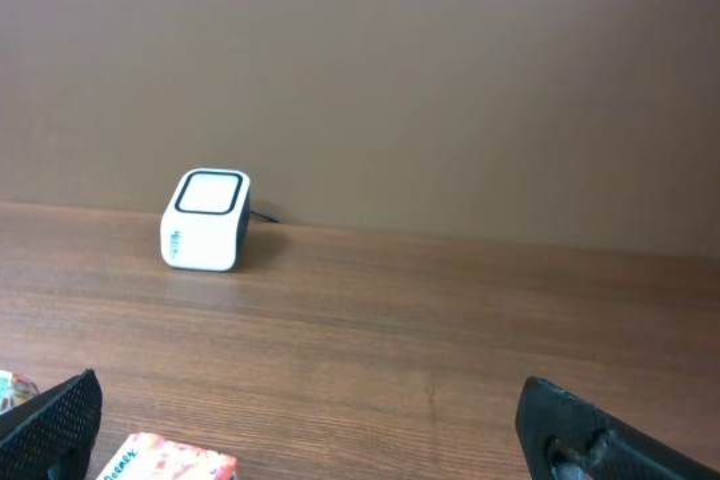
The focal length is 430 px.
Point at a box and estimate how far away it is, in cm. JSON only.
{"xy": [160, 459], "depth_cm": 25.4}
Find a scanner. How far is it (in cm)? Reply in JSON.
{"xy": [208, 220], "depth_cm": 49.4}
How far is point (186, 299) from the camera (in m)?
0.456
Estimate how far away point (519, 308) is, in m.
0.467
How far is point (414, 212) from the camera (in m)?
0.611
